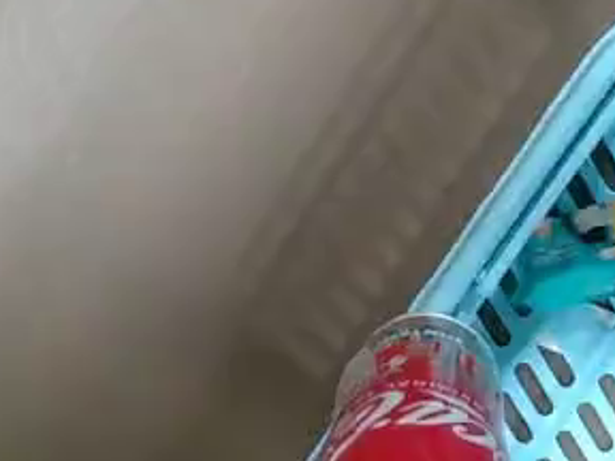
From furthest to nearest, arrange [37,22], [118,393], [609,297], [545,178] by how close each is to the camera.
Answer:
[118,393] > [37,22] > [609,297] > [545,178]

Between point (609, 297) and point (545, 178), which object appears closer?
point (545, 178)

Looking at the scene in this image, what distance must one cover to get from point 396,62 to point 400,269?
112 millimetres

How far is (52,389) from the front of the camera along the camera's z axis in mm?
501

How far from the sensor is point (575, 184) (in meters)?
0.435

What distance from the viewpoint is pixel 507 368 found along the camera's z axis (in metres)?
0.464

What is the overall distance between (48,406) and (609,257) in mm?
331

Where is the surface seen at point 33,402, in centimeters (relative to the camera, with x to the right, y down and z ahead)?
(-15.8, 10.1, 50.5)

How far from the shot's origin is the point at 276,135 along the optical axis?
460 mm

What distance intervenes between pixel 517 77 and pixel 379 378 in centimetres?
29.2

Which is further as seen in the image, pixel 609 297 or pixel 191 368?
pixel 191 368

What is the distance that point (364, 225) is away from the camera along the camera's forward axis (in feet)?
1.526

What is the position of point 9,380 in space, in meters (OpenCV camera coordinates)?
(-0.169, 0.088, 0.503)

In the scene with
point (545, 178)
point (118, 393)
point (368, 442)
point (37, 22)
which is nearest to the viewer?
point (368, 442)

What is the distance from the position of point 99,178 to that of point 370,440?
340 millimetres

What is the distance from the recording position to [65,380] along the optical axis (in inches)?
19.68

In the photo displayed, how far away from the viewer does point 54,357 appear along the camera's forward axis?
1.632ft

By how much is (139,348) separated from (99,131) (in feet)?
0.402

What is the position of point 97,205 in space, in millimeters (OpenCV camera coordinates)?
(-112, -12, 478)

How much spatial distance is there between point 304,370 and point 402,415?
0.318m

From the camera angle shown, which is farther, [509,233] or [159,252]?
[159,252]

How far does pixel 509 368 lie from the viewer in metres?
0.464

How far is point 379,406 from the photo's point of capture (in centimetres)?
17.7
